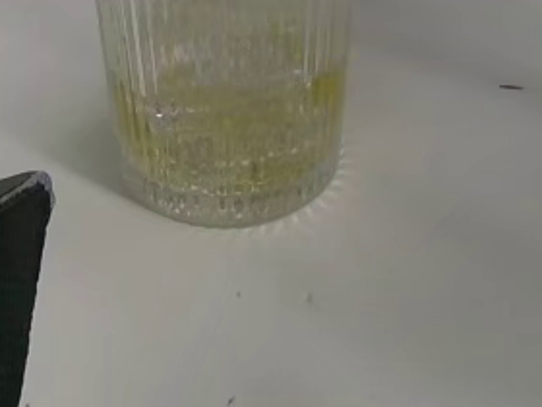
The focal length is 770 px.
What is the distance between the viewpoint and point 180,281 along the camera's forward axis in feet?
0.667

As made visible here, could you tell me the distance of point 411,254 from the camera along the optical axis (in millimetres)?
210

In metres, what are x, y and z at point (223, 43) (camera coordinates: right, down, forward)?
(-0.012, -0.040, 0.188)

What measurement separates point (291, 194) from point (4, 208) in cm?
14.0

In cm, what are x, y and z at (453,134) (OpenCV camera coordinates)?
(5.8, -2.2, 24.6)

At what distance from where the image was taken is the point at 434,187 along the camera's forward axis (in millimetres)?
230

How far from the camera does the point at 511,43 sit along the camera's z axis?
282mm

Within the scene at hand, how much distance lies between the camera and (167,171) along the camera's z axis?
0.696 feet

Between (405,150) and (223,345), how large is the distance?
0.297 feet

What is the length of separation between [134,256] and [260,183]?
0.040 metres

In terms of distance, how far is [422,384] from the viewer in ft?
0.591

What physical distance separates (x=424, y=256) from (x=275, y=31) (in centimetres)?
7.2

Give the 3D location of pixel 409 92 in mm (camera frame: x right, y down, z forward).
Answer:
(47, -39, 262)

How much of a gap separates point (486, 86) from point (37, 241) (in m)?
0.203

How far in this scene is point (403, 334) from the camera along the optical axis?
19.1 cm

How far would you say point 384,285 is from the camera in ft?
0.664

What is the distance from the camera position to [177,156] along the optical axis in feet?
0.686
